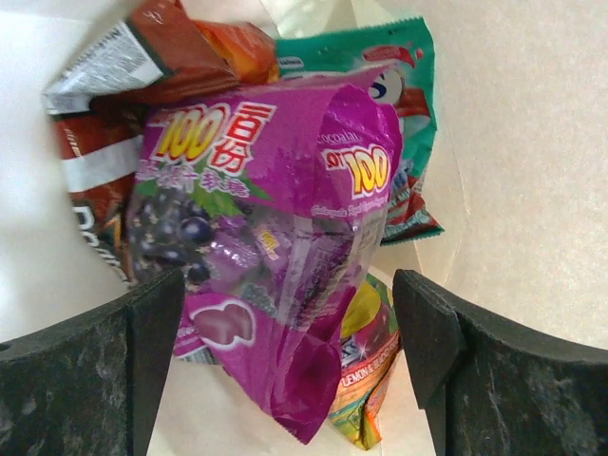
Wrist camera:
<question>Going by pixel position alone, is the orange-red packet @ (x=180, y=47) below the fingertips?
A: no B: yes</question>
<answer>A</answer>
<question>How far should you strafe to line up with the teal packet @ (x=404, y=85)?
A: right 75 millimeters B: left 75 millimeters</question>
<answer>A</answer>
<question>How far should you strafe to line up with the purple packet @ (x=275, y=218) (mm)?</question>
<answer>left 5 millimeters</answer>
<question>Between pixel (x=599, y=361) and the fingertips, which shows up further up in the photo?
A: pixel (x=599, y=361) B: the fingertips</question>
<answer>B</answer>
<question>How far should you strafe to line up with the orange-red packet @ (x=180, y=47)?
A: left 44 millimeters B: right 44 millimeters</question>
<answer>A</answer>
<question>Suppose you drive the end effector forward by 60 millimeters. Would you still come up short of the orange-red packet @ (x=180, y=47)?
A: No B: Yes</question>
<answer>B</answer>
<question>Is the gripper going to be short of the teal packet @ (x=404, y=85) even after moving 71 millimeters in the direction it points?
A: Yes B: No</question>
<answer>A</answer>
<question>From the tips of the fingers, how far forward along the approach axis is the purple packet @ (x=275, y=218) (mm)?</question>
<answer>16 millimeters</answer>
